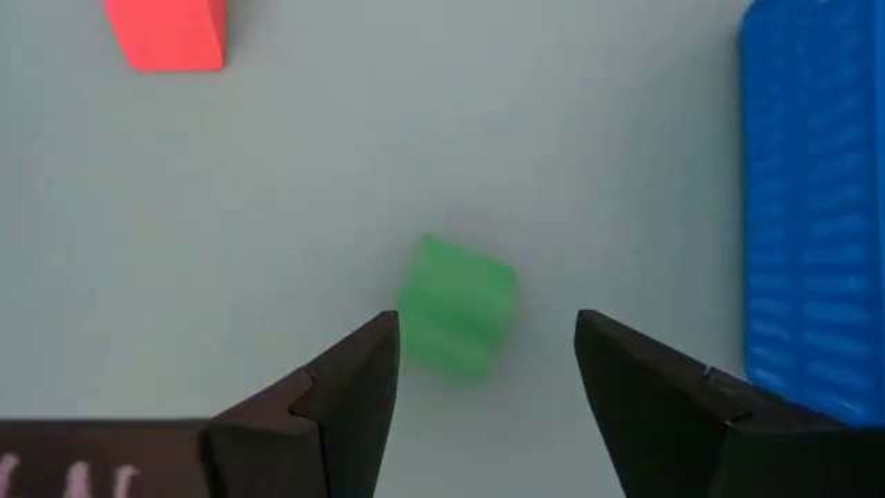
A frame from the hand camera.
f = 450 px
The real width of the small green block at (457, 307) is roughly 3.7 centimetres.
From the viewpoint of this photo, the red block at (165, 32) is 13.6 centimetres away.
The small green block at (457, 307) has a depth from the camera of 14.1 centimetres.
